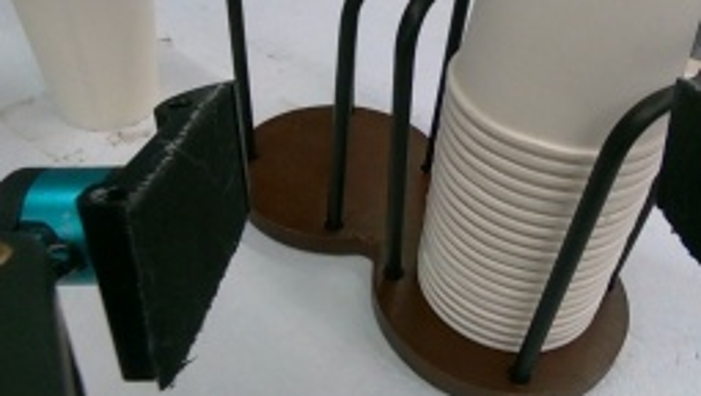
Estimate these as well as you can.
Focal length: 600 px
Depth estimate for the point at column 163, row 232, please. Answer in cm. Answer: 7.9
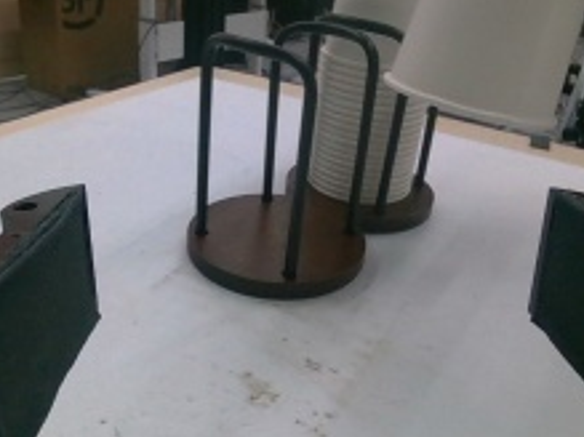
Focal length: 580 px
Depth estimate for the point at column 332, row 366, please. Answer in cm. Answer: 27.2
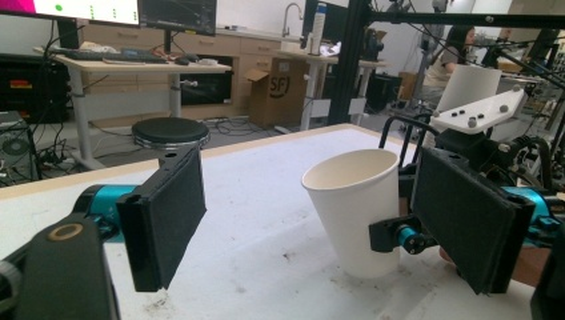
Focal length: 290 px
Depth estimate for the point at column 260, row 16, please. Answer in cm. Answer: 313.7
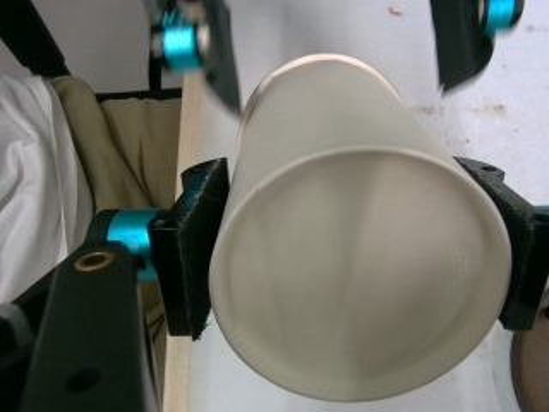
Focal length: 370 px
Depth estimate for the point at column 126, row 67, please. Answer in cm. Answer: 107.3
